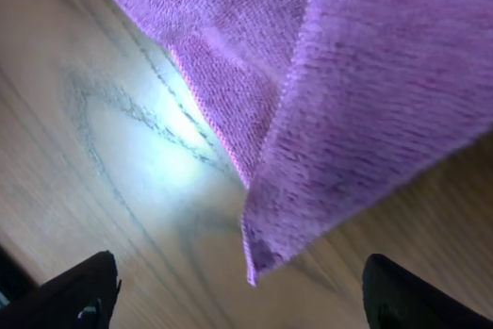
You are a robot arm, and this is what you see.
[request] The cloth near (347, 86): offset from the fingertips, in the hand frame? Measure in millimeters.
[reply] The cloth is 36 mm to the right, 53 mm up and 30 mm forward.
